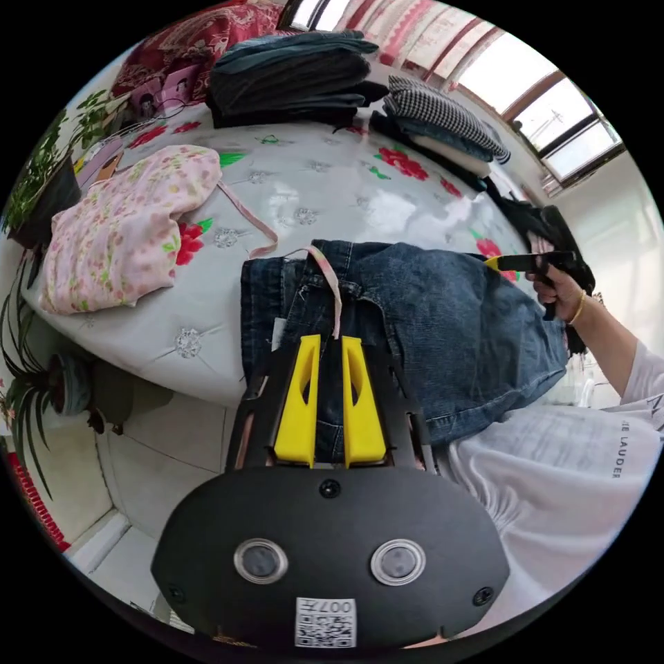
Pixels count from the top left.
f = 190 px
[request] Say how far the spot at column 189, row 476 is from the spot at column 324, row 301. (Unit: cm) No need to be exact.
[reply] 135
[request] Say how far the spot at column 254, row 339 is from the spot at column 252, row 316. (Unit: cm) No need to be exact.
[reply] 3
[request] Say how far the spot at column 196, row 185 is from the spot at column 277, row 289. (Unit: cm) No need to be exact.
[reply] 24
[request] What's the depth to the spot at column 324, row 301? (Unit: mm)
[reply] 212
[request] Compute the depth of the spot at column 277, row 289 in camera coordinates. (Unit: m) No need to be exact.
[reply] 0.21
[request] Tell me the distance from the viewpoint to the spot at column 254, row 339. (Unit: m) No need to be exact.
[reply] 0.21
